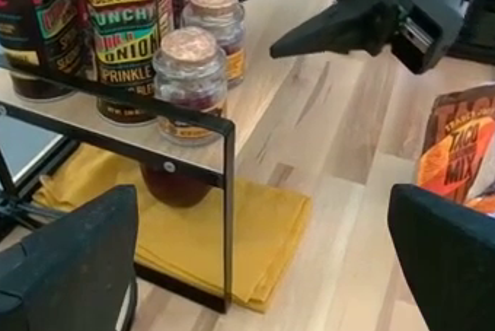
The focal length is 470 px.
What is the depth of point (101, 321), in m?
0.083
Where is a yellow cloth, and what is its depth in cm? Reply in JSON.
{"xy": [181, 239], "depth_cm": 39.6}
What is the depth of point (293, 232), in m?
0.401
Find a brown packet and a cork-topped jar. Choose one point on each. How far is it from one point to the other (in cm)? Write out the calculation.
Brown packet: at (468, 111), depth ≈ 38.2 cm
Cork-topped jar: at (213, 10), depth ≈ 28.4 cm
Difference across the image ≈ 21.6 cm
Depth difference = 38.2 − 28.4 = 9.8 cm
Distance = √(difference across the image² + depth difference²) = √(21.6² + 9.8²) = 23.7 cm
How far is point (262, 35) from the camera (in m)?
0.374
